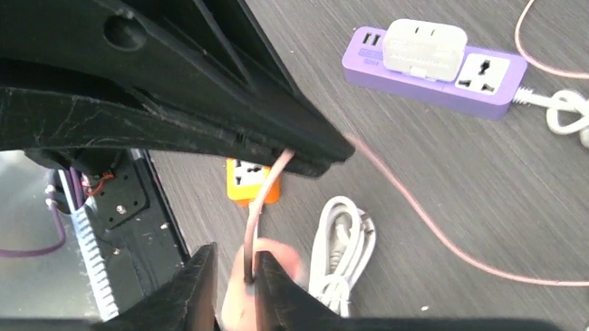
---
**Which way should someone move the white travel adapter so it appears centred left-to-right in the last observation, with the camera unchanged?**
left

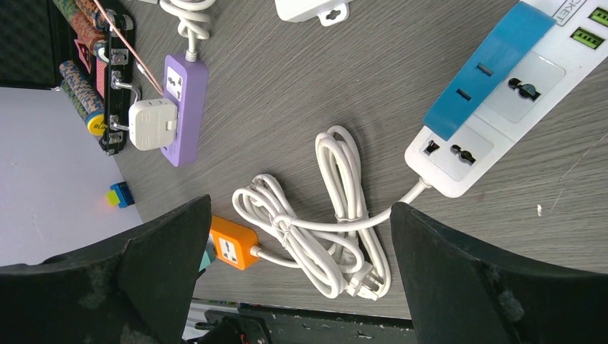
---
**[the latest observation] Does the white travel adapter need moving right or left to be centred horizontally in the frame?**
right

